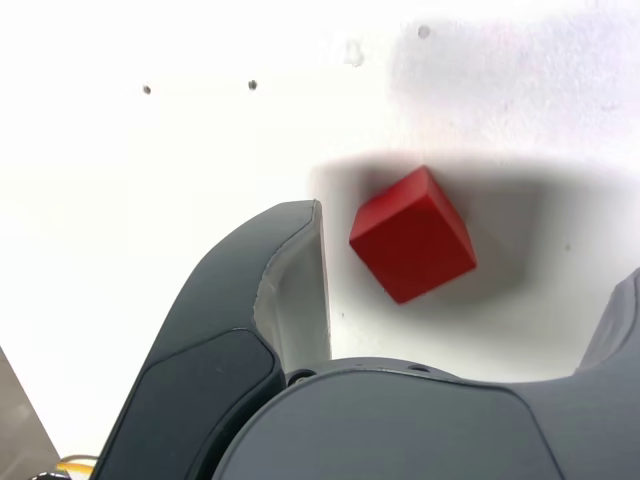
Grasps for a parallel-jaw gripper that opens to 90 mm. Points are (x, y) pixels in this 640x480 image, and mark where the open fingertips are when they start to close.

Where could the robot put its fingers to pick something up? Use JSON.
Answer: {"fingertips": [[363, 146], [448, 294]]}

